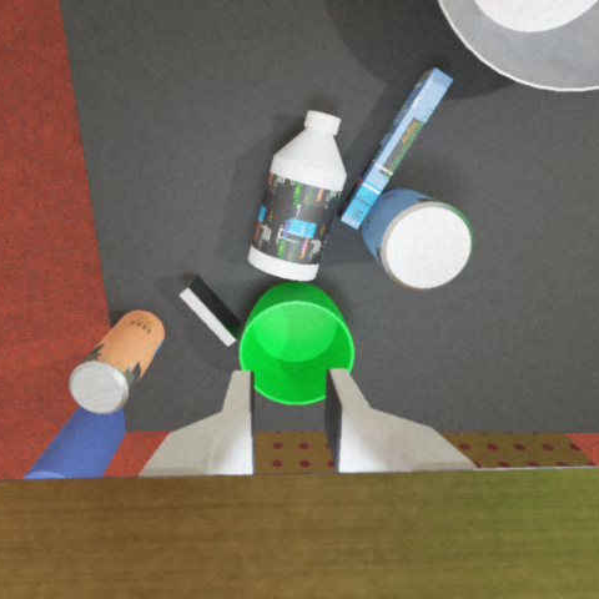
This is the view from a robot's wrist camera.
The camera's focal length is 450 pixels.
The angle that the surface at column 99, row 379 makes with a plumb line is 90°.
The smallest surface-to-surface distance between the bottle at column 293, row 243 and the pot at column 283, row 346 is 1.4 centimetres.
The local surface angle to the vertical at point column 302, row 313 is 90°.
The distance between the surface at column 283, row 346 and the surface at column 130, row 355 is 17.3 centimetres.
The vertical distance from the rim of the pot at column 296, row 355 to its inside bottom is 7.6 centimetres.
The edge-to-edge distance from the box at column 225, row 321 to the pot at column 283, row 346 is 0.7 centimetres.
